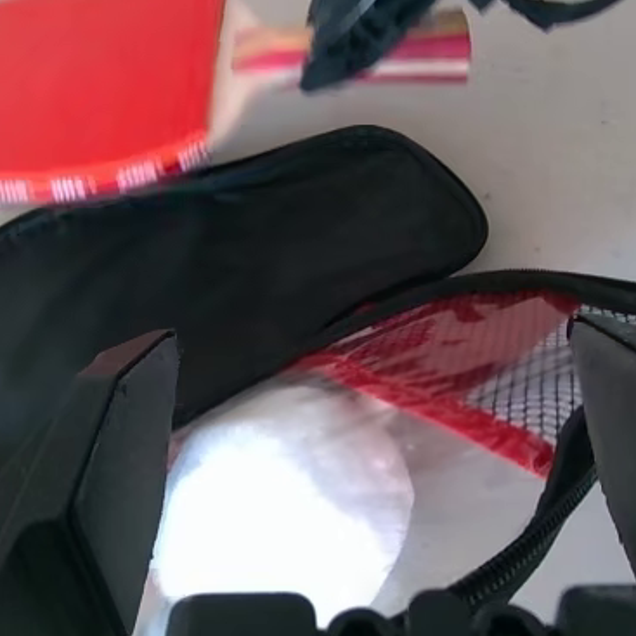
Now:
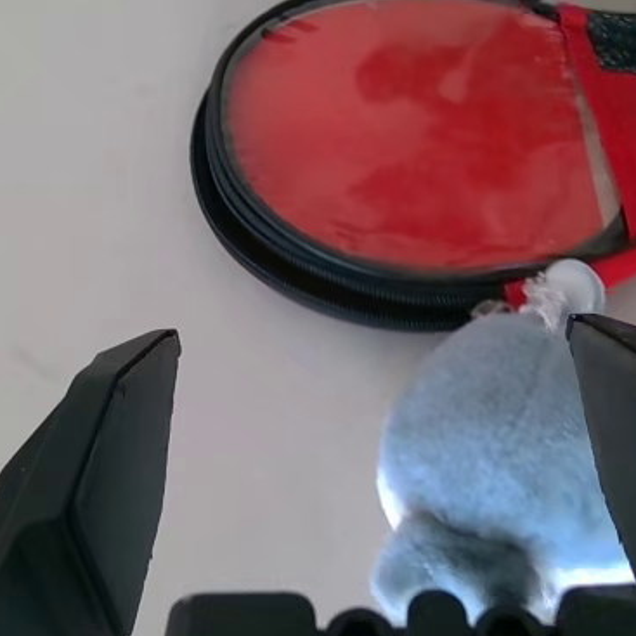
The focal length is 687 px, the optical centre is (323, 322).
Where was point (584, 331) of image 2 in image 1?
on the gripper
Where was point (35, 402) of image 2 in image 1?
hidden
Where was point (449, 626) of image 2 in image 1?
on the gripper
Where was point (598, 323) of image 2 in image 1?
on the gripper
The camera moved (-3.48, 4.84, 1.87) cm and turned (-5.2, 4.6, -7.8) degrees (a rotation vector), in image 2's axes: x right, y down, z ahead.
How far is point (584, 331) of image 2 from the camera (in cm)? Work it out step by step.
Match in image 1: it moves with the camera, so can't triangulate
Estimated depth ≈ 11.6 cm
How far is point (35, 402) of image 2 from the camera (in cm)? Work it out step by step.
Match in image 1: hidden, so can't triangulate
Estimated depth ≈ 22.6 cm
